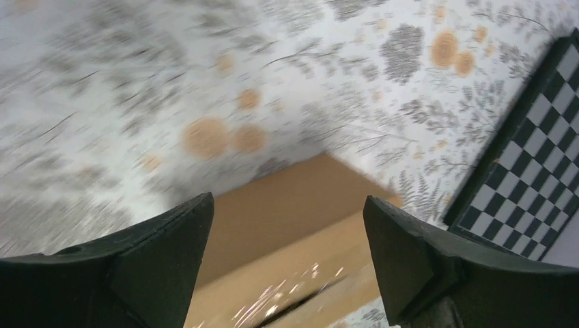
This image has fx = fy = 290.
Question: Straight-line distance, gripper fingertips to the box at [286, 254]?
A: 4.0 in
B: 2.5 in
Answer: B

